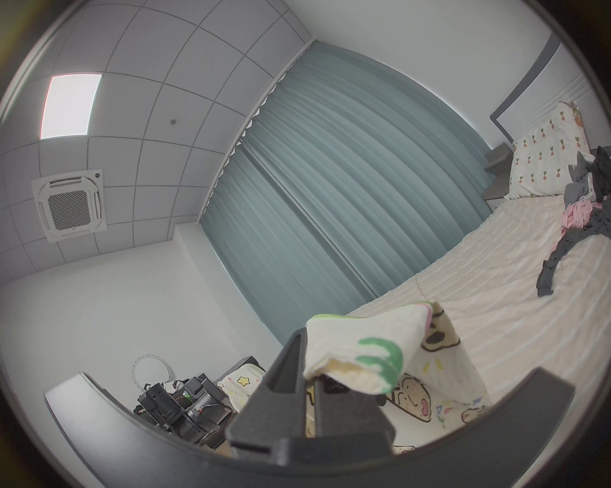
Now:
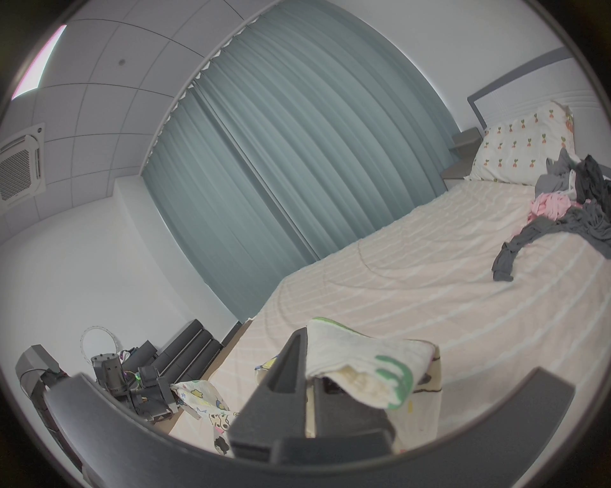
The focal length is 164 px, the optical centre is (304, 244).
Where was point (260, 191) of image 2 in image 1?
[316, 236]
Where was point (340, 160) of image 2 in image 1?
[387, 200]
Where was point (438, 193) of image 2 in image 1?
[484, 218]
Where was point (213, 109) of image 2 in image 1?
[264, 163]
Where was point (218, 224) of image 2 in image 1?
[276, 267]
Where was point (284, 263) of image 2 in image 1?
[341, 302]
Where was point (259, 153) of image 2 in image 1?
[312, 202]
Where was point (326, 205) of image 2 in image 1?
[380, 243]
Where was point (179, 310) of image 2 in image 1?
[235, 346]
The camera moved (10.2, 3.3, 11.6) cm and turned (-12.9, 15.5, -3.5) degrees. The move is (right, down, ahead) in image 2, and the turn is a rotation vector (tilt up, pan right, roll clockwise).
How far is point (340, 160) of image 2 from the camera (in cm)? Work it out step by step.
Same point in image 1: (387, 200)
Lens distortion: too large to triangulate
Depth by eye ≈ 121.8 cm
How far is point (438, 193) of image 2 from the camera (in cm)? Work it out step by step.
Same point in image 1: (484, 218)
Lens distortion: too large to triangulate
Depth by eye ≈ 113.0 cm
